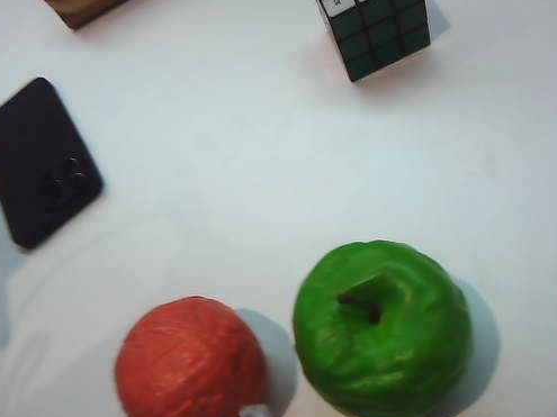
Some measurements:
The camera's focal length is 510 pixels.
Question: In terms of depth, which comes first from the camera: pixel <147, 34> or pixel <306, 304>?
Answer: pixel <306, 304>

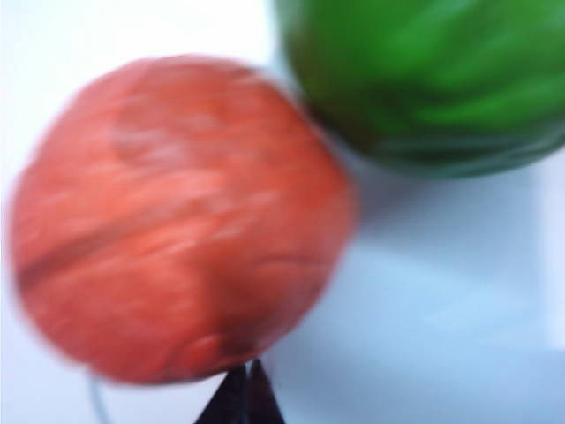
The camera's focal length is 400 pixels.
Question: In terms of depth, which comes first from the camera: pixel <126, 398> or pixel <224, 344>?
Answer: pixel <224, 344>

